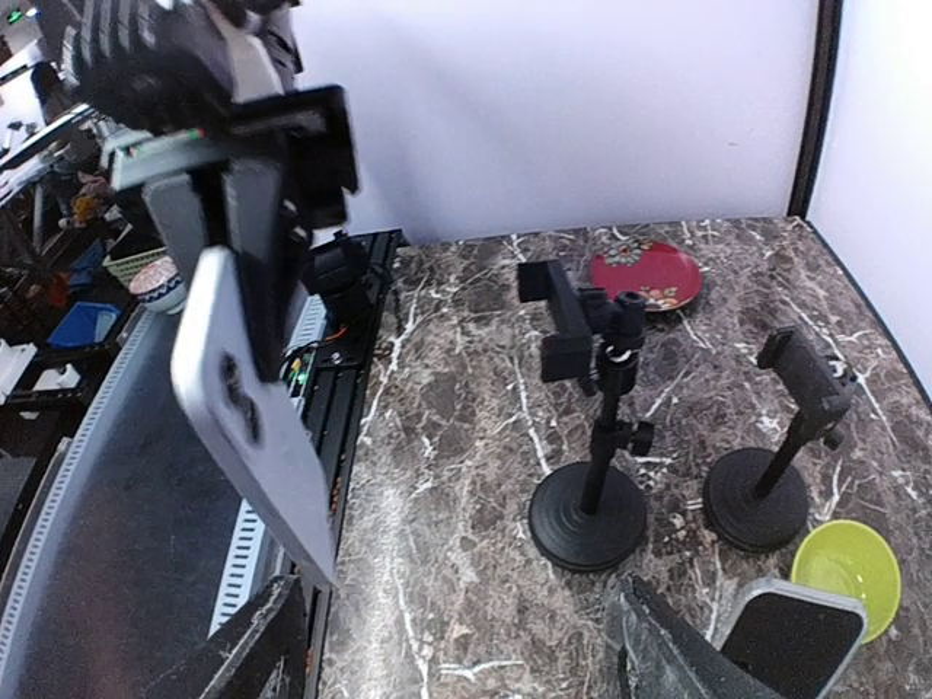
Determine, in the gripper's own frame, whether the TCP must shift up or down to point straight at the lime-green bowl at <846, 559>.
down
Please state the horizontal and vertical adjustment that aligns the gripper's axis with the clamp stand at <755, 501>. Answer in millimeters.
right: 283 millimeters / down: 210 millimeters
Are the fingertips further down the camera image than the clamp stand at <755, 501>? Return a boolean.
true
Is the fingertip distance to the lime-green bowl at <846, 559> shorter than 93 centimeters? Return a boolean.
true
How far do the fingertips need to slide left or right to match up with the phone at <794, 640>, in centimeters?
right: 16.6 centimeters
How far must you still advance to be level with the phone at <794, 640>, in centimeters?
3.6 centimeters
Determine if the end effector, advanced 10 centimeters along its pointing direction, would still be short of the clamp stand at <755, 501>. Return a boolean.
true
